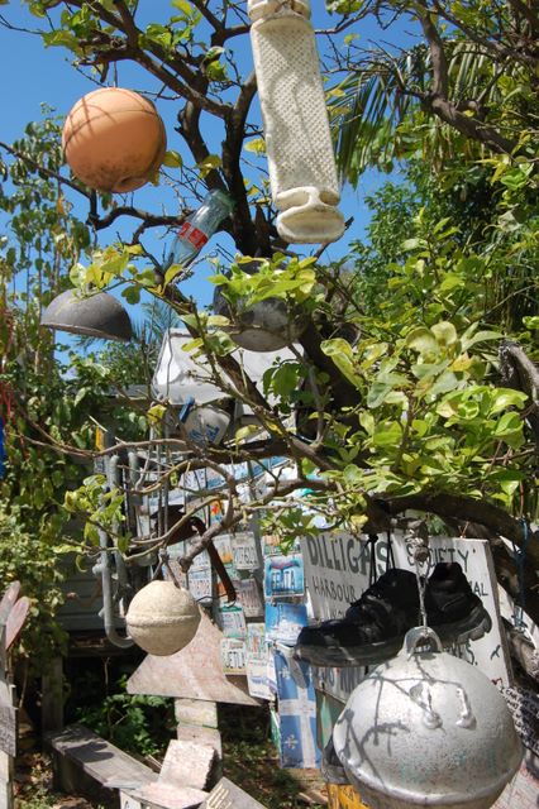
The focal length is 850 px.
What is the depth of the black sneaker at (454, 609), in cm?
218.4
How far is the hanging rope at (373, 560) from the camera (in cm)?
258.7
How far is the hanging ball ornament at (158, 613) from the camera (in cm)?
246.9
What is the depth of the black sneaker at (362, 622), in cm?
215.2
